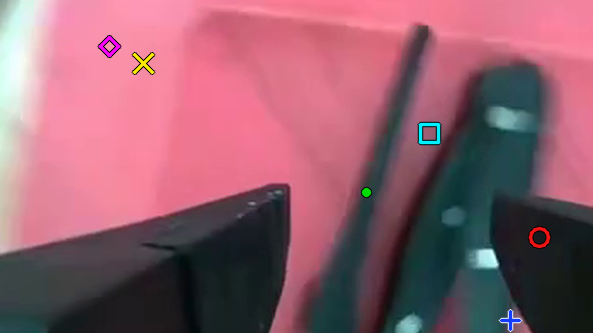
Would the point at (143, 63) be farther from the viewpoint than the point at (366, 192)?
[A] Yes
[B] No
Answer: A
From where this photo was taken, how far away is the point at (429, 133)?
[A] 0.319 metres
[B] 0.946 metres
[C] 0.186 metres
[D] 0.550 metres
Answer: C
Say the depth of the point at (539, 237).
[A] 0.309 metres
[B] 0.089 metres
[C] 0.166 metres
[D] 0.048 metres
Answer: B
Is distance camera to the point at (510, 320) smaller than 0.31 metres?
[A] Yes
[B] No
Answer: A
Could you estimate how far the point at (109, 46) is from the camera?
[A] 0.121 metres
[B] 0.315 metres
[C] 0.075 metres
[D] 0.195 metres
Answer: D
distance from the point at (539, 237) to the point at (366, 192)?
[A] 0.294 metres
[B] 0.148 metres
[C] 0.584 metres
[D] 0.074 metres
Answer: D
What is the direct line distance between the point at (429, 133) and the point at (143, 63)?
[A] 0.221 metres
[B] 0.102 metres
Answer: B
